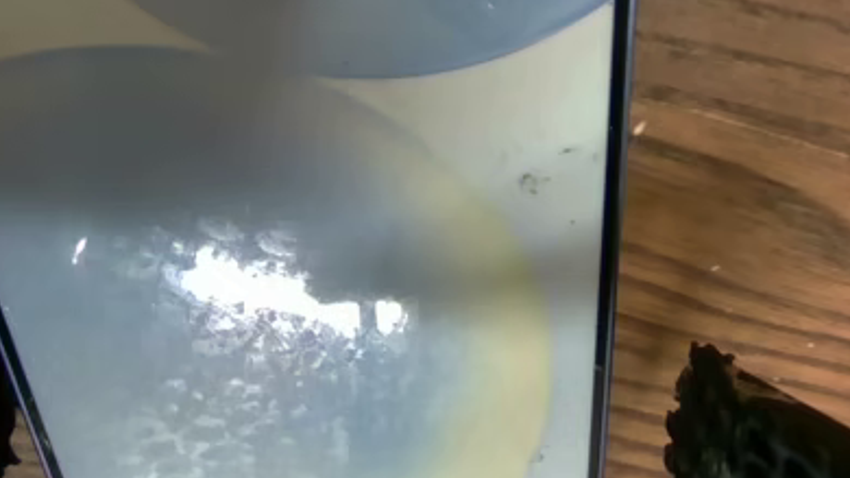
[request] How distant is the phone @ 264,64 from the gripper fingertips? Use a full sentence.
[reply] The distance separating the phone @ 264,64 from the fingertips is 47 mm.
